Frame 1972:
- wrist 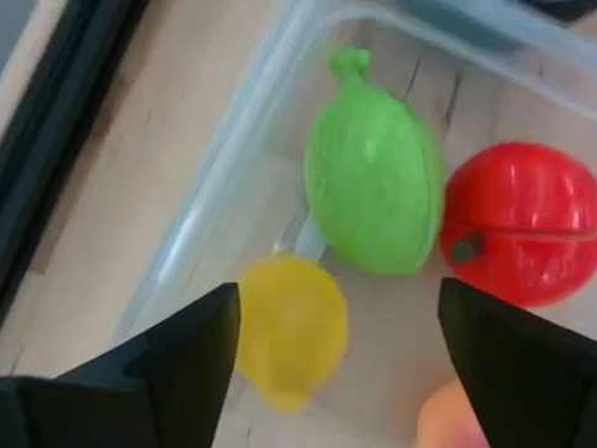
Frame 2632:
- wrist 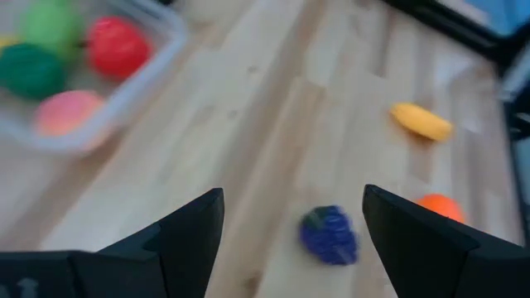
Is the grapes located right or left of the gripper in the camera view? right
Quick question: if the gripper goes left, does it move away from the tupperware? no
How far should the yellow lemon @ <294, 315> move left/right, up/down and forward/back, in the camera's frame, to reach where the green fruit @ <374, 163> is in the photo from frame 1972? right: 2.6 centimetres, then up: 4.8 centimetres, then forward: 0.1 centimetres
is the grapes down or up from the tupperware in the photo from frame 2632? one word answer down
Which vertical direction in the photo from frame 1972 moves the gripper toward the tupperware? up
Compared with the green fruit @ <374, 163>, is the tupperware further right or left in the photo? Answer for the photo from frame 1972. right
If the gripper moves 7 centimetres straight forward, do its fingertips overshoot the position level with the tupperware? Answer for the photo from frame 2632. no
